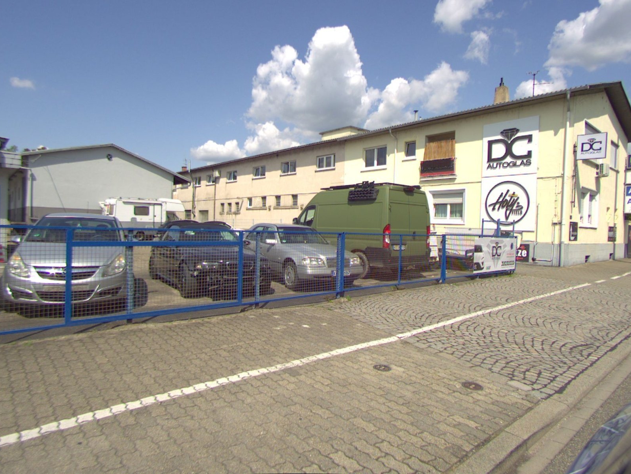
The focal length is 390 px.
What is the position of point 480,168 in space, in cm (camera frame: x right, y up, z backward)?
(824, 332, -1997)

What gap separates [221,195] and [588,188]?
3021 cm

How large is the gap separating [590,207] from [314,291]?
1771 centimetres

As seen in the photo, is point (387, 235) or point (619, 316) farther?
point (387, 235)

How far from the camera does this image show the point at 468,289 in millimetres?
9479

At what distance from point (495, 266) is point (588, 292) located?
9.28 feet

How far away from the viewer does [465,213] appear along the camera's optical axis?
67.4 ft

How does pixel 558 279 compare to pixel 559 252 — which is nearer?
pixel 558 279

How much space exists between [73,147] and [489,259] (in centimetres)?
2963

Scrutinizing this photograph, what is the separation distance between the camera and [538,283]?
11.2 metres

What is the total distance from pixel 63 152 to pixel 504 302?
31503 mm

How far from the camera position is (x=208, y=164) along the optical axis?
3972 centimetres

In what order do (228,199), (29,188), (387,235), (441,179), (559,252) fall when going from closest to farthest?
(387,235) < (559,252) < (441,179) < (29,188) < (228,199)

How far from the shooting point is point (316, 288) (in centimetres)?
887

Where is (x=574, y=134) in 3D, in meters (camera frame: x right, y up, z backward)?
(10.95, 4.16, -17.03)

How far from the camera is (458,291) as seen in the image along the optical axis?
9206 mm

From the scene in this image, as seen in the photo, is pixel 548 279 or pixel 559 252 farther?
pixel 559 252

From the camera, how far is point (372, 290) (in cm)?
878

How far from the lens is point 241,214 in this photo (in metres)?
36.3

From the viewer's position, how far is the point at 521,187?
1854cm

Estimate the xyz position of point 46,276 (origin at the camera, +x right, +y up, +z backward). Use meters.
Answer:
(-3.71, -0.52, -5.26)

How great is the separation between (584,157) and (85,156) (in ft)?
105

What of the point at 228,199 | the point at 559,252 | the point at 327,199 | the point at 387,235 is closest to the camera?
the point at 387,235
